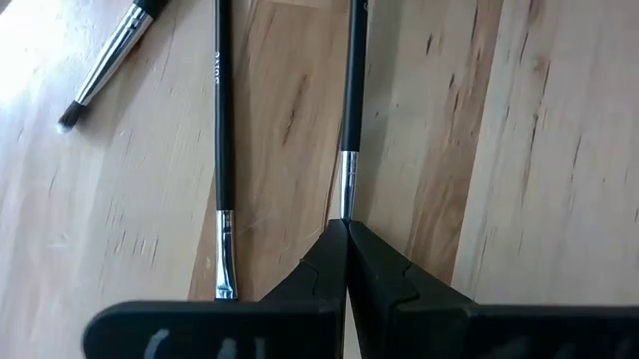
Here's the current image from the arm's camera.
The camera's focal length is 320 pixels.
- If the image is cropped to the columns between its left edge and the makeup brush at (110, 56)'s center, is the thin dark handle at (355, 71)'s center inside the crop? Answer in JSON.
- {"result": "no"}
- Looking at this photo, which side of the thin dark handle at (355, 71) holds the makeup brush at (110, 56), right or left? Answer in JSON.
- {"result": "left"}
